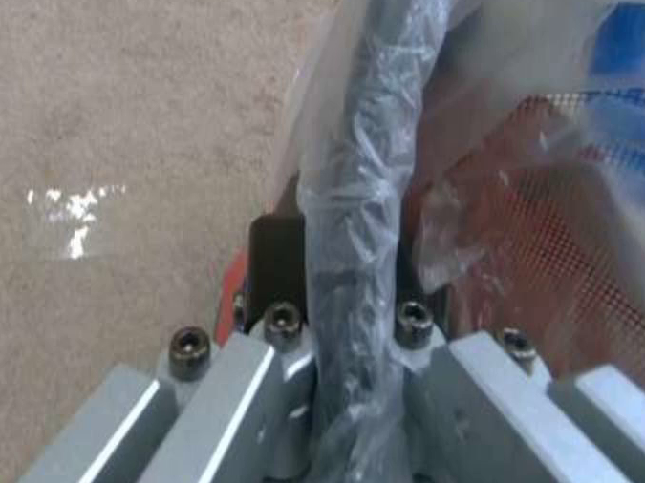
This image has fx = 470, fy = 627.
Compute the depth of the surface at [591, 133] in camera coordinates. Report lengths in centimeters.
It's about 20.3 centimeters away.

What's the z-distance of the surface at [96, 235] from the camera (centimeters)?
Depth: 34.8 centimeters.

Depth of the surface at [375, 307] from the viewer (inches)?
Its depth is about 3.7 inches.

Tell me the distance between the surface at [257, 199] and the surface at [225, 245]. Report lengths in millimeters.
Estimated: 41 millimeters.

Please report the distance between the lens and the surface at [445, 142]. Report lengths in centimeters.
The surface at [445, 142] sits about 20.8 centimeters away.

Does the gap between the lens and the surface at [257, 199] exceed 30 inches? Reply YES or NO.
NO.

